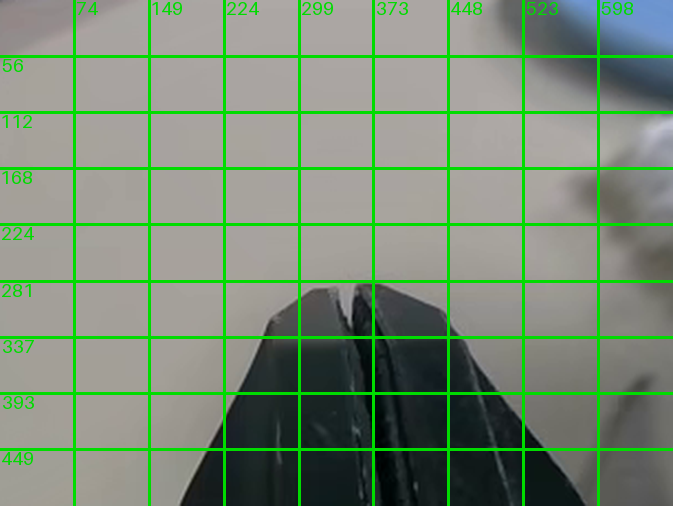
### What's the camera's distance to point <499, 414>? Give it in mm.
about 75mm

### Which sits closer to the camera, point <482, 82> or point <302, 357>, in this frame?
point <302, 357>

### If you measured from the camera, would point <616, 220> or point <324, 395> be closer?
point <324, 395>

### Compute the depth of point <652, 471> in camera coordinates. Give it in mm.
about 227mm

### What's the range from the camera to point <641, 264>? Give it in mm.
about 297mm

